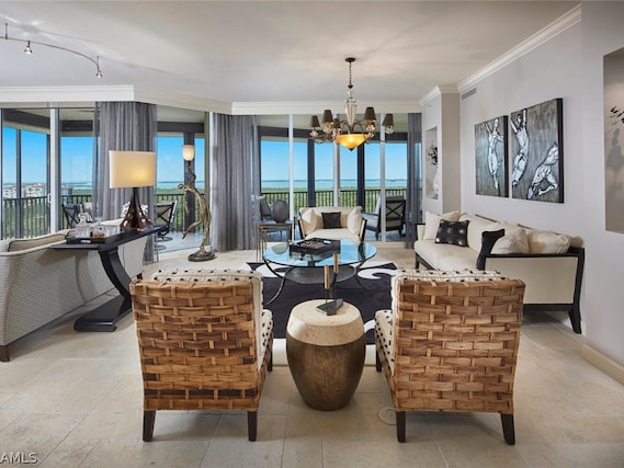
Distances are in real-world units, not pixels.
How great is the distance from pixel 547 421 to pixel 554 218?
7.74 ft

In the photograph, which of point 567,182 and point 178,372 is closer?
point 178,372

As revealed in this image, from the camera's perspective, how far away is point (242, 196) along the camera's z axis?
7725mm

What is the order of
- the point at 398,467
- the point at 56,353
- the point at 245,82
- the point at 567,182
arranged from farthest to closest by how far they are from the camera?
1. the point at 245,82
2. the point at 567,182
3. the point at 56,353
4. the point at 398,467

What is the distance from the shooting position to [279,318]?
388cm

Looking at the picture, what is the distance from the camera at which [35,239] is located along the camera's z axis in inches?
129

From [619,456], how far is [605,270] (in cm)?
126

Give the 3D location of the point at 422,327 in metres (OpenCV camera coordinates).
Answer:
(0.50, 0.42, 1.89)

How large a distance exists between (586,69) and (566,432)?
235 cm

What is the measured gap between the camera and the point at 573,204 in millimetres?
3677

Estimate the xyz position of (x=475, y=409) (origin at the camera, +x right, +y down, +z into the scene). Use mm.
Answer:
(776, 834, 1974)

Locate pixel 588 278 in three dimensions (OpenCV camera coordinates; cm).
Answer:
(196, 32, 295)

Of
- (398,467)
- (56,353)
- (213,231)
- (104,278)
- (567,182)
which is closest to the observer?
(398,467)

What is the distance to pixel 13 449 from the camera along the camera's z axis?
200cm

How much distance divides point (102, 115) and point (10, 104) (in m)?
1.58

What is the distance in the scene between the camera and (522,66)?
4.47 meters

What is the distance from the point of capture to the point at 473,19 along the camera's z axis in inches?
143

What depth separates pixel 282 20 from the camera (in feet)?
11.9

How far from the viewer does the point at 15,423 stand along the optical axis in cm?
221

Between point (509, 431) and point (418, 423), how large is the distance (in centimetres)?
44

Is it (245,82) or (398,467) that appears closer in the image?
(398,467)

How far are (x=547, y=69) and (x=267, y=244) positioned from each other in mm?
5275

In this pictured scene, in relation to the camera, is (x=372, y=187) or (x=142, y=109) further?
(x=372, y=187)
